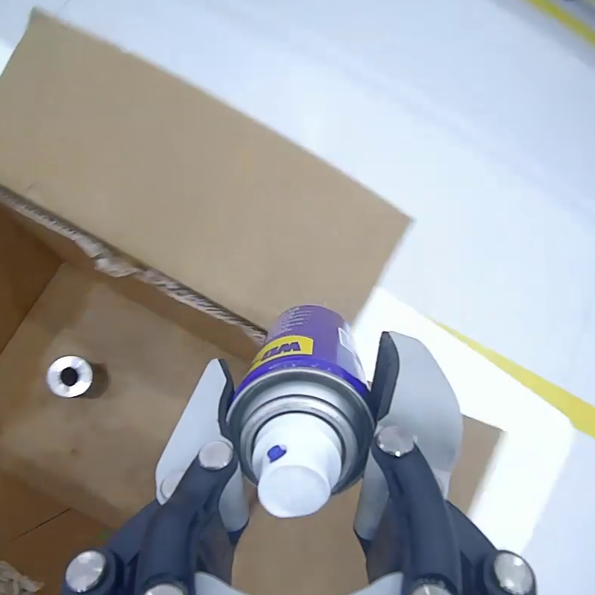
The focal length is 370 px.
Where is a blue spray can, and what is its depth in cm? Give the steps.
Position in the image: (300, 422)
Edges: (231, 433), (366, 389)
Size in the image = √((366 − 231)² + (433 − 389)²) = 142 px
Real size ≈ 3.9 cm
Depth = focal length × real size ÷ size in the image = 370 × 3.9 ÷ 142 = 10.2 cm
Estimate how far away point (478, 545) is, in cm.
7.6
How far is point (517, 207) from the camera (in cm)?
126.5
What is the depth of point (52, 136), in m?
0.241
